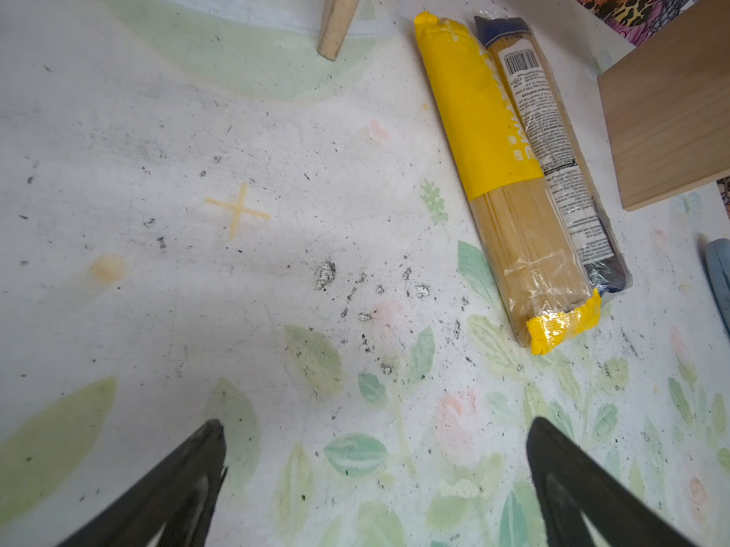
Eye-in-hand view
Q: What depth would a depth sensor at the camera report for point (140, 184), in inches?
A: Approx. 6.2 inches.
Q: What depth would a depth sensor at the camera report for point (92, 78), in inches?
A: Approx. 6.3 inches.
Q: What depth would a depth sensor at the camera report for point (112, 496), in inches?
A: Approx. 5.1 inches.
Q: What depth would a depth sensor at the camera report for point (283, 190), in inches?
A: Approx. 7.4 inches.
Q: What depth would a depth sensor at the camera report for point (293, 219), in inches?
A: Approx. 7.4 inches.
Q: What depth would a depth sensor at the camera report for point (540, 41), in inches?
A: Approx. 14.7 inches.
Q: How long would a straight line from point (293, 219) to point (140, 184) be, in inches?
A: Approx. 3.0 inches.
